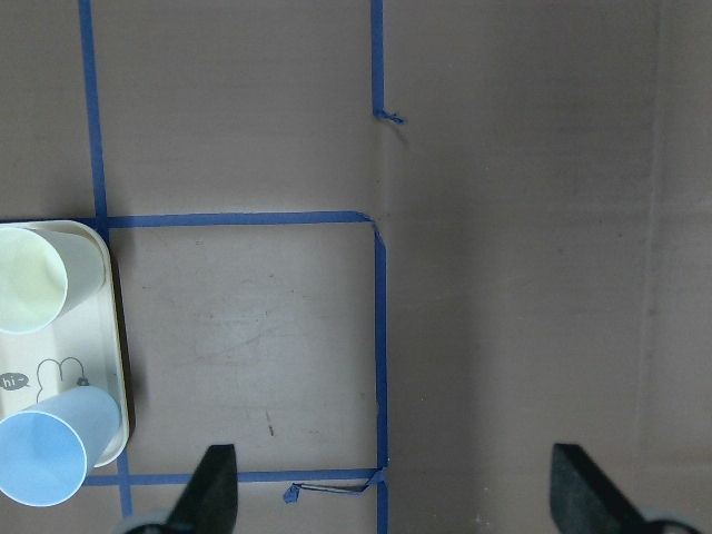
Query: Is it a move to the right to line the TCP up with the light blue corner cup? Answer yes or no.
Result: No
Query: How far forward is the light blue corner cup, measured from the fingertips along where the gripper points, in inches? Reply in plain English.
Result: Ignoring sideways offset, the light blue corner cup is ahead of the fingertips along the gripper's pointing direction by 10.8 inches.
